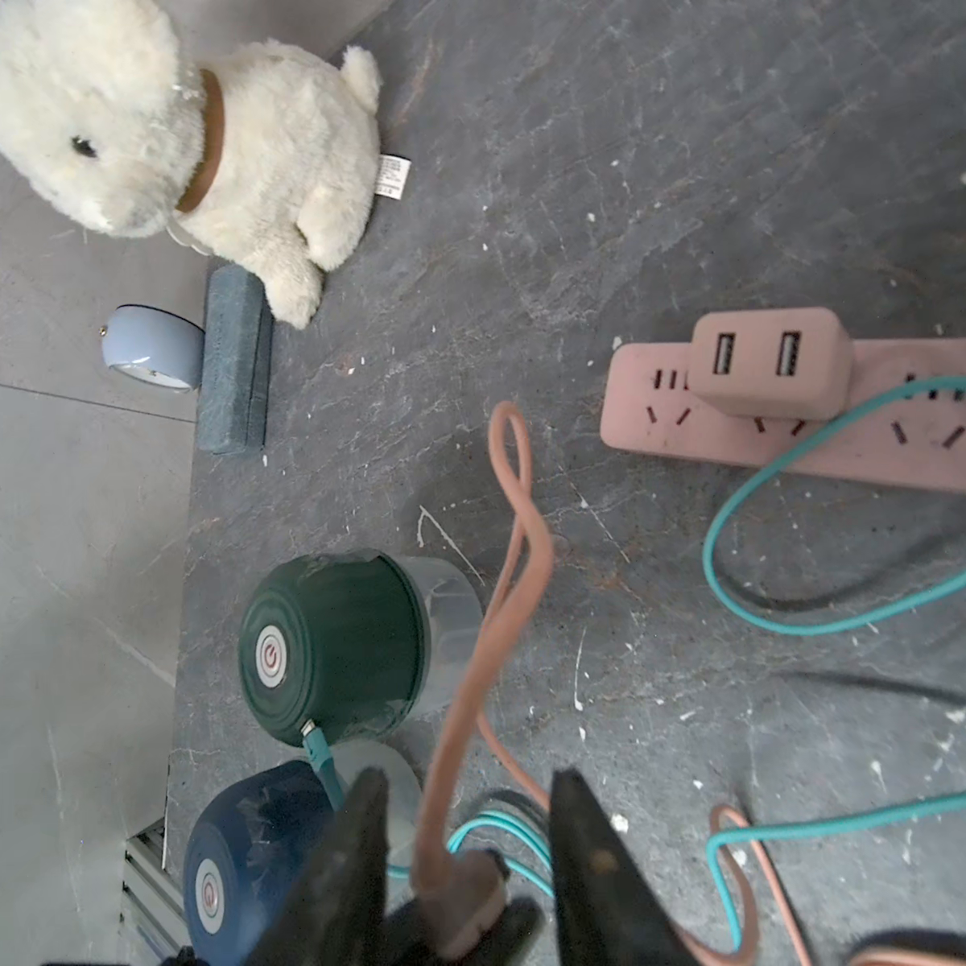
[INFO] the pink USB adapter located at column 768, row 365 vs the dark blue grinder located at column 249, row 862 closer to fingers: pink USB adapter
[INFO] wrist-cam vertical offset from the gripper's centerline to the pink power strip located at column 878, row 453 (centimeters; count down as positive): -1.5
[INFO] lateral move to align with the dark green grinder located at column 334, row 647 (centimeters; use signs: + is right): -6.2
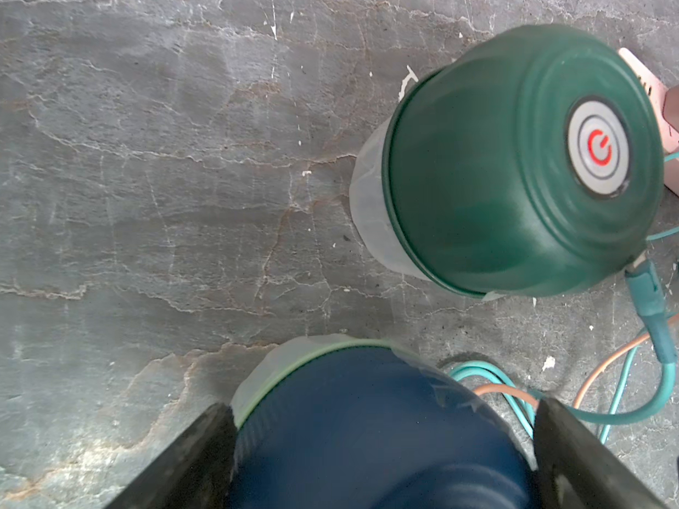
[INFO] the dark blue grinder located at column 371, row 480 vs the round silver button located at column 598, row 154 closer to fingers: dark blue grinder
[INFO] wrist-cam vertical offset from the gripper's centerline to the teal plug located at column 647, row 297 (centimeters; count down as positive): -1.6
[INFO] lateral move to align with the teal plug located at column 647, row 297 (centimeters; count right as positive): +8.2
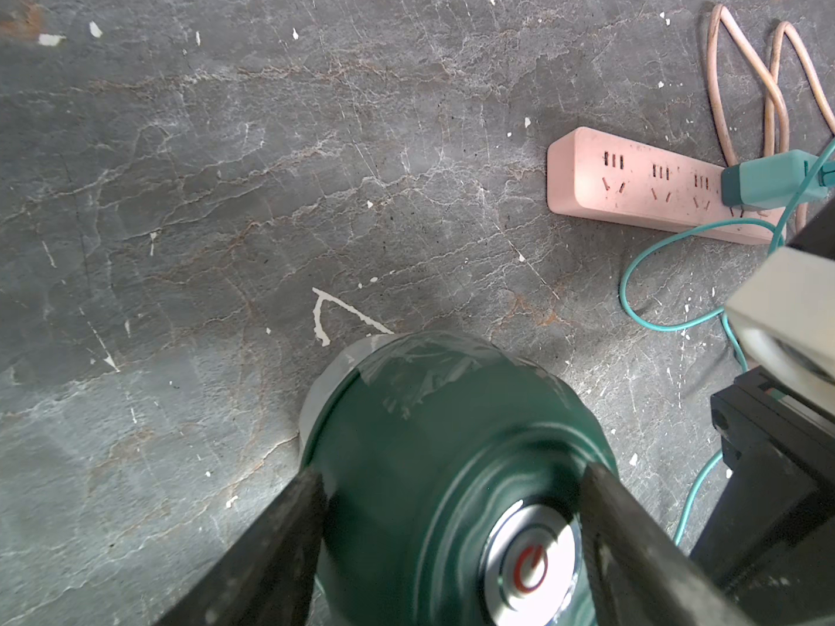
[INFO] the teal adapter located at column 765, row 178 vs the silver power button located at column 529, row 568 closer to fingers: silver power button
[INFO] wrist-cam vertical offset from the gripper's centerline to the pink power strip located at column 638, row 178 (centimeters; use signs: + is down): -2.7
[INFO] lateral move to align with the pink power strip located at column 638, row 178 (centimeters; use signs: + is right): +11.5
